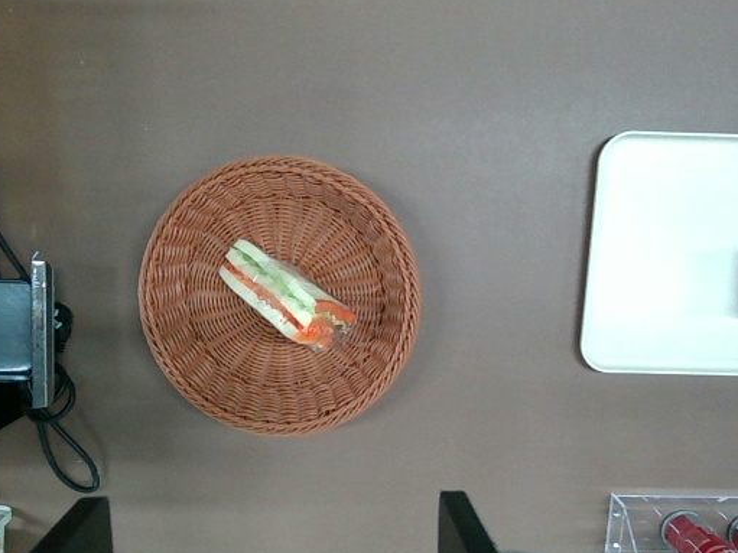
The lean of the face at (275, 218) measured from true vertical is 80 degrees.
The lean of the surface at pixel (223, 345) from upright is 75 degrees.
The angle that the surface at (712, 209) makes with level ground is 0 degrees.
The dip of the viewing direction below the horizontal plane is 84 degrees.
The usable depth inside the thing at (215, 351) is 2 inches.
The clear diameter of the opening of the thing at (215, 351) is 11 inches.
